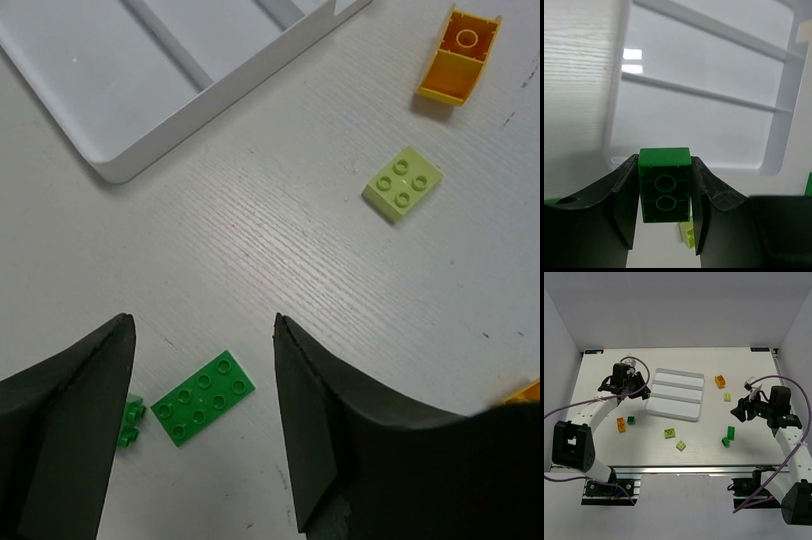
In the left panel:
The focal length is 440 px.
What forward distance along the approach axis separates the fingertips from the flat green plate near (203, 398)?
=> 1.5 in
